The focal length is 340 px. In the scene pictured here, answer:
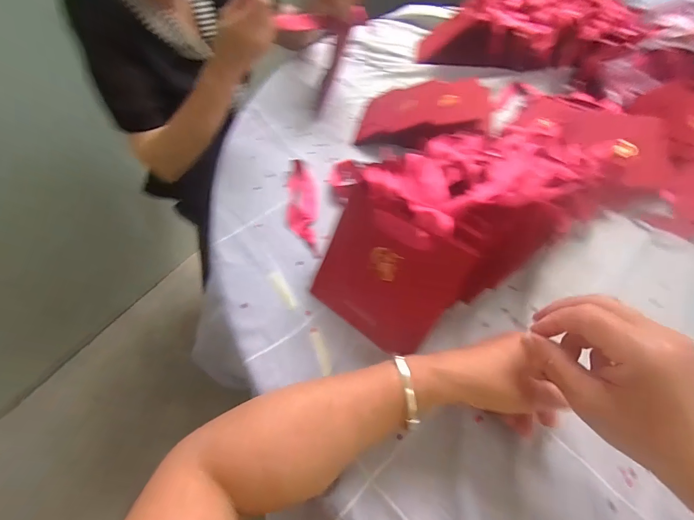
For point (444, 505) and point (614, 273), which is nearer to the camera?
point (444, 505)

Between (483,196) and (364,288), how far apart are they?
0.148 metres

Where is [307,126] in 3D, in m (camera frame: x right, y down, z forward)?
(-0.069, -0.236, 0.604)

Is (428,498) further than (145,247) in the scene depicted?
No

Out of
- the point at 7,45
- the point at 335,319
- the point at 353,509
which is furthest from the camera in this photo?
the point at 7,45

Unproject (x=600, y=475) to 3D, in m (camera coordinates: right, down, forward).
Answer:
(0.218, 0.187, 0.295)

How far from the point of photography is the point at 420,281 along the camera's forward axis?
318mm

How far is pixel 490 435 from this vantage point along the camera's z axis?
0.311 m

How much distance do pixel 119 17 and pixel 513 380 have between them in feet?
2.588

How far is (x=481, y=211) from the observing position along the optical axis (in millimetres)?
323

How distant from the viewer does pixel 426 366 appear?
27.0cm

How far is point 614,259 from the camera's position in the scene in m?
0.441

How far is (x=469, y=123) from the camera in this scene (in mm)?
542

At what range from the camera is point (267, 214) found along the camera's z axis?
0.472 metres

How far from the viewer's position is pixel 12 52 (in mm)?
433

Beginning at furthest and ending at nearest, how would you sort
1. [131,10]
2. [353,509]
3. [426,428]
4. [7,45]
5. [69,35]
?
[131,10] → [69,35] → [7,45] → [426,428] → [353,509]

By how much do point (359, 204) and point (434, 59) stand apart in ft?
1.869

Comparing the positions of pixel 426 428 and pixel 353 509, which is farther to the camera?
pixel 426 428

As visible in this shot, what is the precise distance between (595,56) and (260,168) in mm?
696

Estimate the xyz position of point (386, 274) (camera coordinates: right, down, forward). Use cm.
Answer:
(3.8, 1.4, 33.1)

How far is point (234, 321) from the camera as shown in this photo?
0.380 meters

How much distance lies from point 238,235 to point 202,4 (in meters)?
0.565

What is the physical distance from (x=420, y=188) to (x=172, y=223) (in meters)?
1.442
